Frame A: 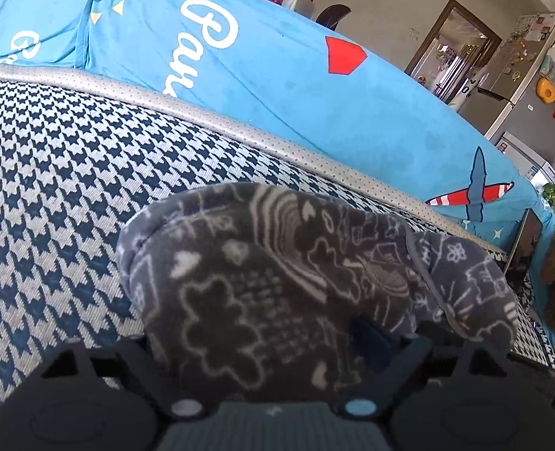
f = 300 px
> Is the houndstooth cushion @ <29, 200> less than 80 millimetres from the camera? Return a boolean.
false
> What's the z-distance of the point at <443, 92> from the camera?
3484 millimetres
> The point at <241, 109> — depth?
347 millimetres
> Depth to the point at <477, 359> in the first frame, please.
72 millimetres
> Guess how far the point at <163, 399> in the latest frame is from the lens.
58 millimetres
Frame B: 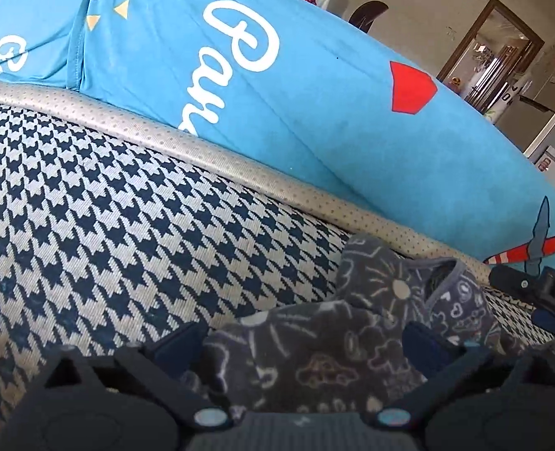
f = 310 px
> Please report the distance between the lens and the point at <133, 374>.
72 millimetres
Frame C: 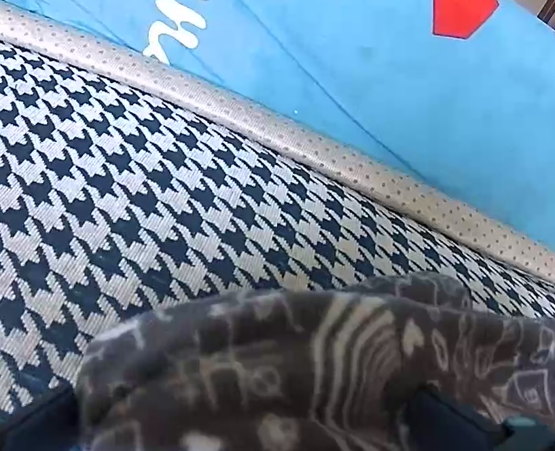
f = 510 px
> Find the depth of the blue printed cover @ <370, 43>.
342 millimetres
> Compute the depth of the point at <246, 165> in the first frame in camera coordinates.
299 millimetres
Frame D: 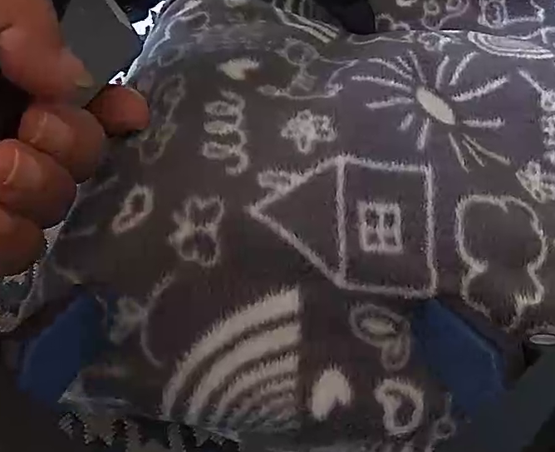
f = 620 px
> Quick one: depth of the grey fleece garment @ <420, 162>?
165 millimetres
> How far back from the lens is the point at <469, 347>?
105 millimetres
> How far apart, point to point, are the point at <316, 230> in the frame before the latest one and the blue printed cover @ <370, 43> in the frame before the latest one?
148 millimetres
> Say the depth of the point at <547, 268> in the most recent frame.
151 millimetres
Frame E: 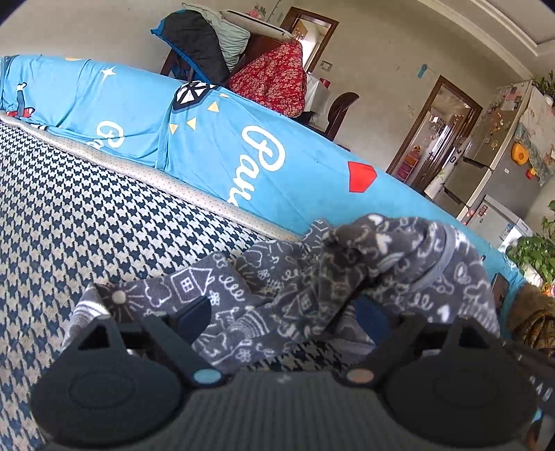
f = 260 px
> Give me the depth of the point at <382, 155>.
3606 millimetres
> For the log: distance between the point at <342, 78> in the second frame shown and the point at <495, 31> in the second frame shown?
4504 millimetres
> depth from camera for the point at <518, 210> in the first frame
433 millimetres
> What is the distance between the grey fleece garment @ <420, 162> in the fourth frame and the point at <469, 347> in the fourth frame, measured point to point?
71 millimetres
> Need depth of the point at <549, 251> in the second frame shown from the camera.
346 millimetres
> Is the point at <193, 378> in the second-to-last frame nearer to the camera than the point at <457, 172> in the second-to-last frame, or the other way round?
the point at <193, 378> in the second-to-last frame
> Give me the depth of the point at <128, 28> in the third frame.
340 millimetres
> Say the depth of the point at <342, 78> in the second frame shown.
267 millimetres
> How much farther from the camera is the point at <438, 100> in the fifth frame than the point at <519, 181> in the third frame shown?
2935 millimetres
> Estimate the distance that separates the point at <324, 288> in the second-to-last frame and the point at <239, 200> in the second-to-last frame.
31 millimetres
